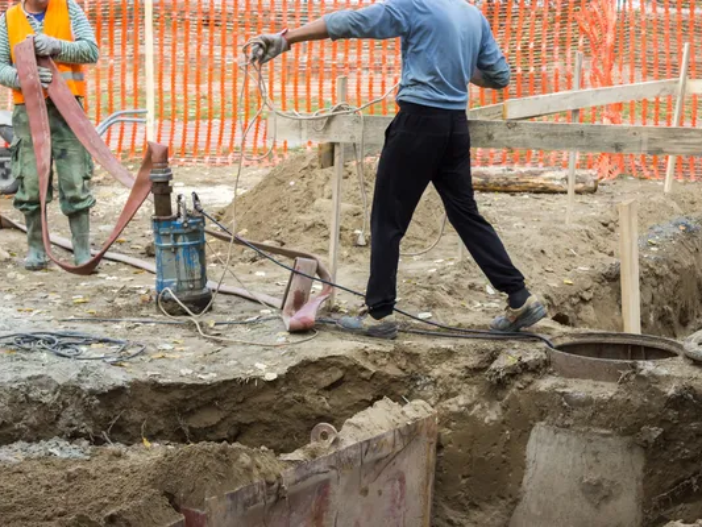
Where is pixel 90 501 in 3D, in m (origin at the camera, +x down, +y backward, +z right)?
(0.99, -8.00, -1.09)

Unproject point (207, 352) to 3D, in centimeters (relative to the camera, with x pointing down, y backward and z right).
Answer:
(52, -1124, -84)

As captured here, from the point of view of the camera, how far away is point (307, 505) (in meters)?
9.10

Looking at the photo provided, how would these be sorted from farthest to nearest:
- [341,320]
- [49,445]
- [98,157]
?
[98,157]
[341,320]
[49,445]

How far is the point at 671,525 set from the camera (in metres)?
9.15

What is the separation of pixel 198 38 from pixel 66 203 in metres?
11.4

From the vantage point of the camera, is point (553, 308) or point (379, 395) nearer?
point (379, 395)

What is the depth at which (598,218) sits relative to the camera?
17.5 metres

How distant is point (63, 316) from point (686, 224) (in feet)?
22.2

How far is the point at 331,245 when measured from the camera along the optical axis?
40.4ft

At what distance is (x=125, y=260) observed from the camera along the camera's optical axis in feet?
50.9

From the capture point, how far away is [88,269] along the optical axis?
13.9 meters

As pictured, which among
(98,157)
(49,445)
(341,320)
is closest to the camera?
(49,445)

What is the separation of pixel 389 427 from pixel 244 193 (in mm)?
9981

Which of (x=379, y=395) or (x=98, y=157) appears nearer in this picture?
(x=379, y=395)

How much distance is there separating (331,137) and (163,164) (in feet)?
4.75

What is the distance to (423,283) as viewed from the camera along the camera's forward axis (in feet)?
45.5

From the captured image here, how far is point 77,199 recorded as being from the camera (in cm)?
1455

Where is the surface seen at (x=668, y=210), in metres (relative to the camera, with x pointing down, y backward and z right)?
(-0.50, -17.99, 2.98)

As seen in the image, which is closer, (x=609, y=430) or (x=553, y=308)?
(x=609, y=430)

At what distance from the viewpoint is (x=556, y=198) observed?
19.7 meters

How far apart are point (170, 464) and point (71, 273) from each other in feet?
21.9

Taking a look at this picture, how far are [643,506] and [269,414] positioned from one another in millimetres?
2135
